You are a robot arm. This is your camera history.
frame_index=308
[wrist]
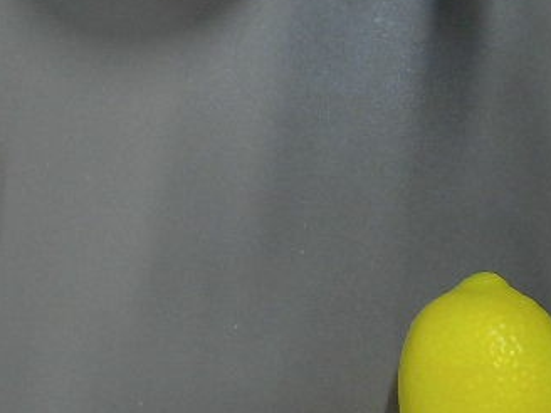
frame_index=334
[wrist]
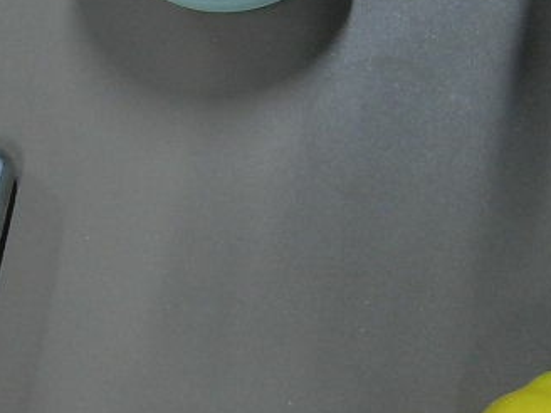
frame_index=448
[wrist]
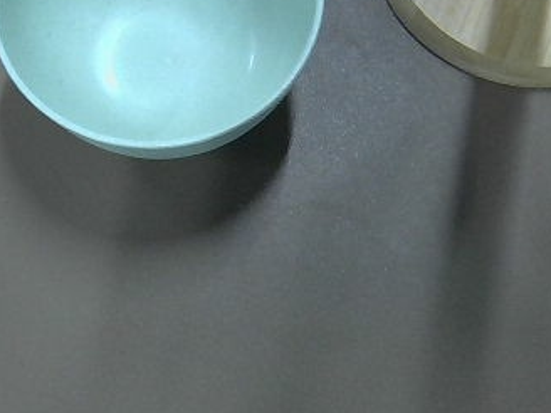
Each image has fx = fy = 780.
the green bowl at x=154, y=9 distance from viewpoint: 0.372 m
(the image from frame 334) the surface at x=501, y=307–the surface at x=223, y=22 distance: 0.183 m
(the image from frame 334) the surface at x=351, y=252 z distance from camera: 0.344 m
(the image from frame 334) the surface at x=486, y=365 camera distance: 0.328 m
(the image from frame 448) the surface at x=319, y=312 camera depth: 0.335 m
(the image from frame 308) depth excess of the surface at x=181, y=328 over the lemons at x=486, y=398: 0.073 m
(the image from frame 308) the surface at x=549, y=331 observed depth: 0.282 m
